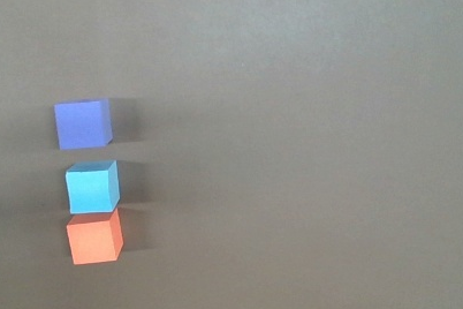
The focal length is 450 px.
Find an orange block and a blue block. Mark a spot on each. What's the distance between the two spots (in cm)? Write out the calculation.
Orange block: at (95, 233), depth ≈ 62.5 cm
Blue block: at (82, 120), depth ≈ 58.5 cm
Difference across the image ≈ 15.4 cm
Depth difference = 62.5 - 58.5 = 4.0 cm
Straight-line distance = √(difference across the image² + depth difference²) = √(15.4² + 4.0²) = 15.9 cm
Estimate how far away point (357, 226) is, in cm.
67.5
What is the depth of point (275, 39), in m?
0.612
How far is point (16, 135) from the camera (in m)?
0.652
